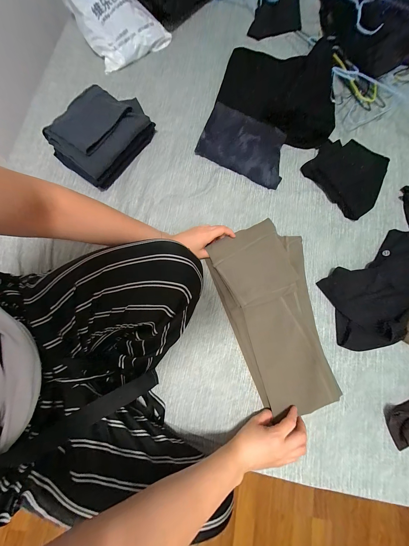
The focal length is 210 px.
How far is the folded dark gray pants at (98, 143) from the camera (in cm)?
51.3
